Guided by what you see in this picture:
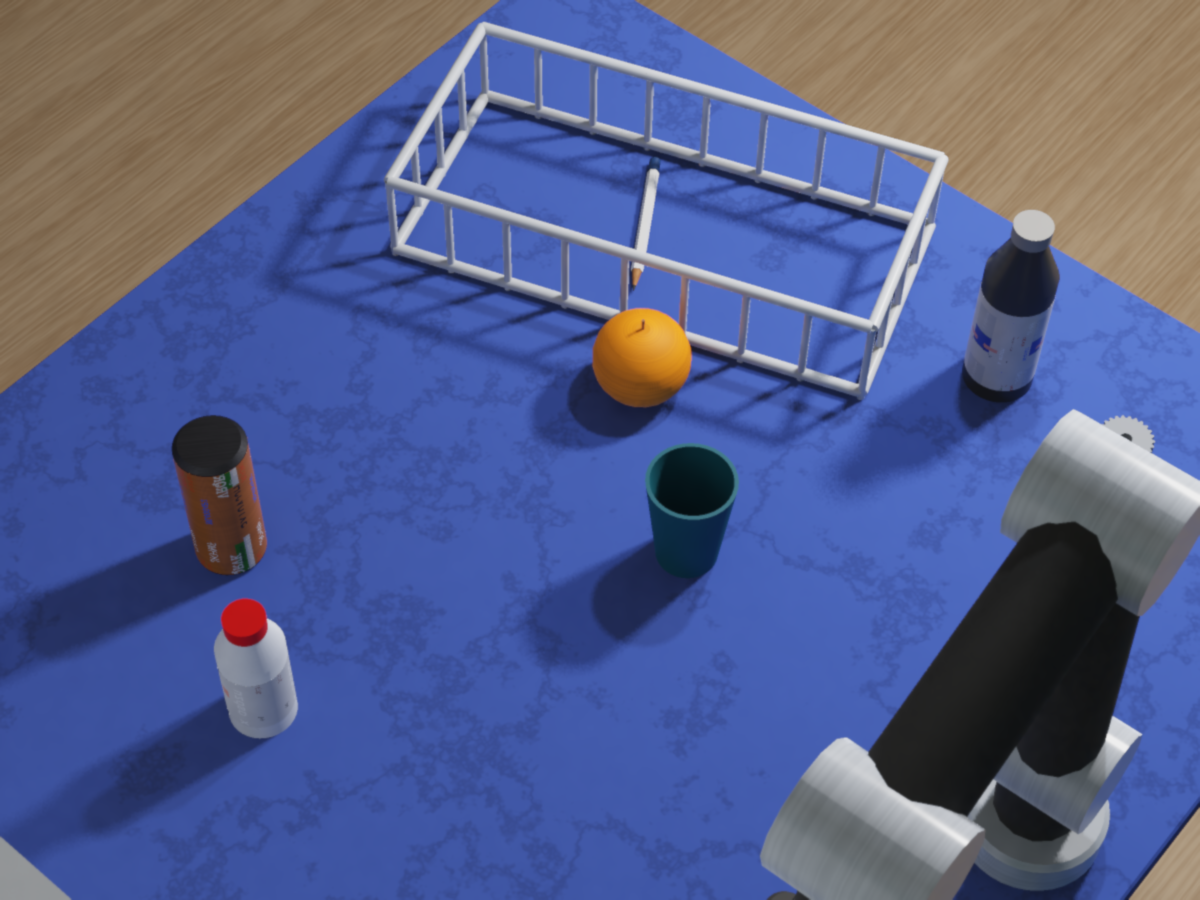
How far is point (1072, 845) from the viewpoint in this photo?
1532 millimetres

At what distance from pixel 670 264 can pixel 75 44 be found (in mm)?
1720

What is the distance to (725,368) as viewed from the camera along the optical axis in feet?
5.947

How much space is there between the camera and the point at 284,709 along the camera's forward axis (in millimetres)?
1598

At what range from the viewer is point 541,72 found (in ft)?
6.330

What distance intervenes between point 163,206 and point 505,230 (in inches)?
53.29

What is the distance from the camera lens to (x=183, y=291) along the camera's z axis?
185.4 centimetres

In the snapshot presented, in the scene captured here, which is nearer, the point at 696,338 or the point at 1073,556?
the point at 1073,556

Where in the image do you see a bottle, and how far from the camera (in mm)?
[1012,311], 1707 mm

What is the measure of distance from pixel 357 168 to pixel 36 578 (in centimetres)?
46.4

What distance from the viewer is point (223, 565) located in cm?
167.8

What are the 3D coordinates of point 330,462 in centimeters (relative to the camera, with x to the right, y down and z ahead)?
(-20.6, 1.0, 175.5)

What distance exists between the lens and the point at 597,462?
175.7 centimetres

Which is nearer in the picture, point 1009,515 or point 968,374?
point 1009,515

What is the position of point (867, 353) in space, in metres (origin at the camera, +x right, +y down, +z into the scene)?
(0.204, -0.074, 1.748)

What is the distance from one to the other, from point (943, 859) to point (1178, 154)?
220.4cm

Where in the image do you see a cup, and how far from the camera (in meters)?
(690, 493), 1.691 meters

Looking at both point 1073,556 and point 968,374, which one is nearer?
point 1073,556

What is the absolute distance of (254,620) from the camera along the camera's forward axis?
5.014 feet
